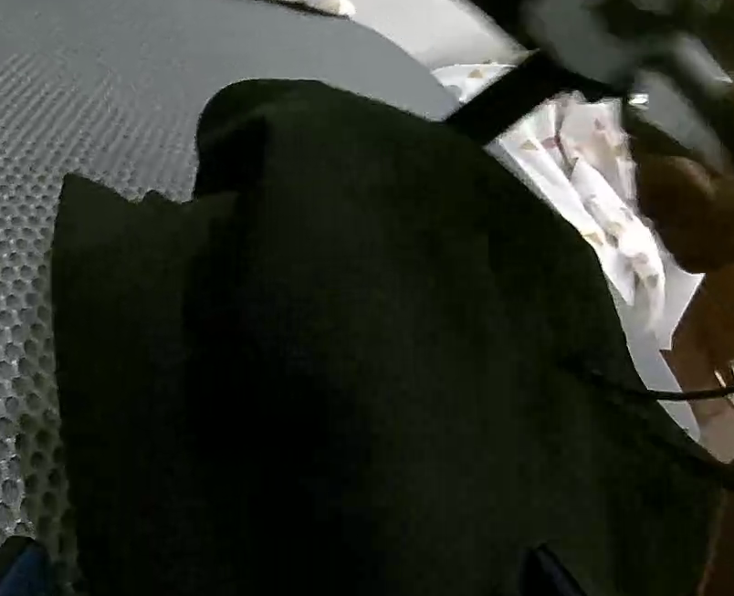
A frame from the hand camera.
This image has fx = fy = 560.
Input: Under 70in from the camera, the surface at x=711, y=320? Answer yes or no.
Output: no
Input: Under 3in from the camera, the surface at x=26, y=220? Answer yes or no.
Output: no
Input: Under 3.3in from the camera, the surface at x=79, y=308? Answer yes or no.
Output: no
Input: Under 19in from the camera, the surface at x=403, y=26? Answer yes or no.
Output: no
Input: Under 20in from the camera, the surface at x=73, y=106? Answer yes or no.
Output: yes
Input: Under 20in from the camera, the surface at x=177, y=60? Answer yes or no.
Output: yes
